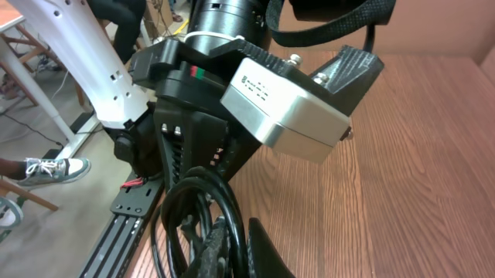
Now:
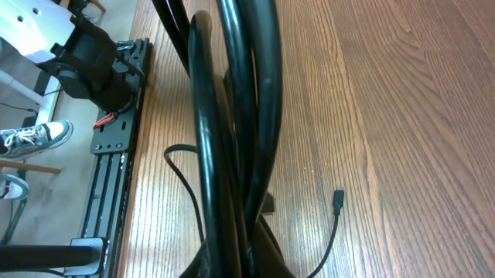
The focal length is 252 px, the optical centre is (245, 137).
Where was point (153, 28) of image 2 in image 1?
hidden
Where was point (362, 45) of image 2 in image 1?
[379, 174]
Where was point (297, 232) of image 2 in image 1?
out of view
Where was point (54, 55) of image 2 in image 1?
[124, 127]
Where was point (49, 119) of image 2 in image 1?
[71, 155]
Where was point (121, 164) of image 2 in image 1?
[134, 228]
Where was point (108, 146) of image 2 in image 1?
[128, 208]
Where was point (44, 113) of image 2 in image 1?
[69, 149]
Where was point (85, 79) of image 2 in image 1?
[135, 147]
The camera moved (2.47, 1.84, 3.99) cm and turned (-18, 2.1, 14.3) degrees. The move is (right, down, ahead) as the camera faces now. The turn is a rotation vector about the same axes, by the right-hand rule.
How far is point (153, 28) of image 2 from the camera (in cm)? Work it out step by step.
Same point in image 1: hidden, so can't triangulate
Depth by eye ≈ 55.0 cm
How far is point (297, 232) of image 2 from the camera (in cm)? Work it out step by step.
Same point in image 1: out of view, so can't triangulate
Depth by eye ≈ 32.9 cm
